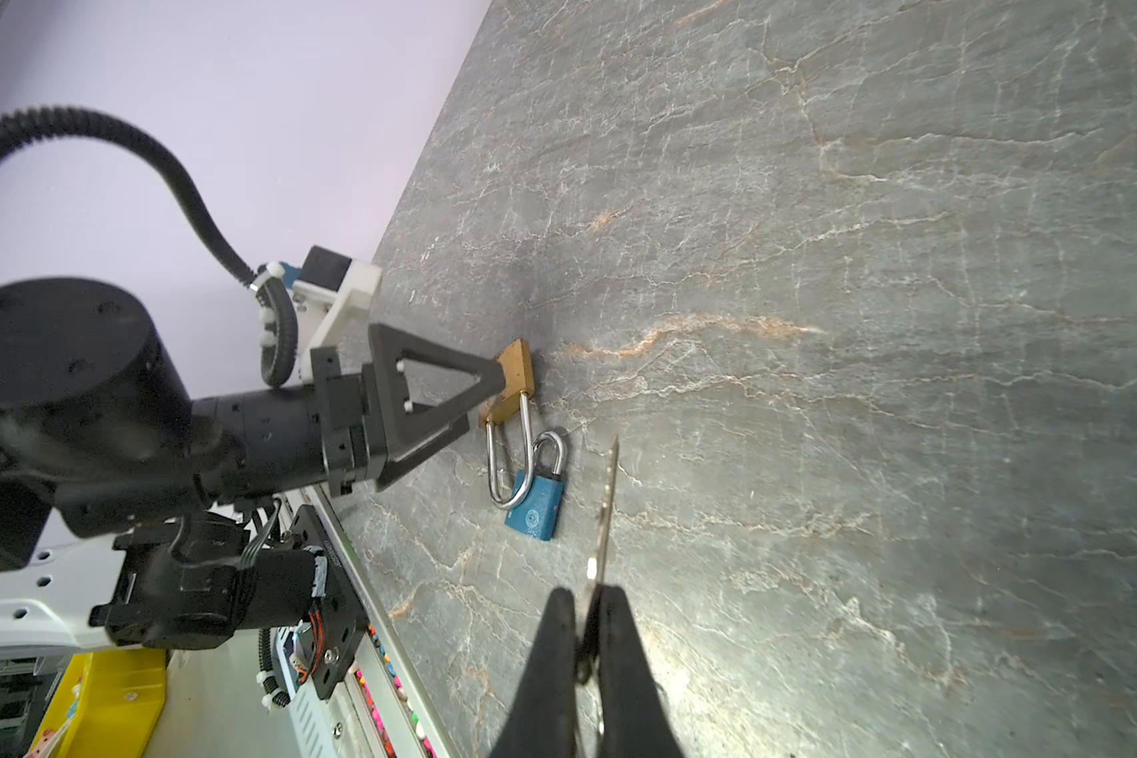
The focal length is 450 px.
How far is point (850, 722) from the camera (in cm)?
17.0
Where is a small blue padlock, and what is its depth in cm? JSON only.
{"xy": [533, 518], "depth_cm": 28.0}
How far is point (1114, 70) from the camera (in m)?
0.181
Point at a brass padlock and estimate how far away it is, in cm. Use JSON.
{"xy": [516, 365], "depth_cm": 33.2}
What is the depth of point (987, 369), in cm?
17.7
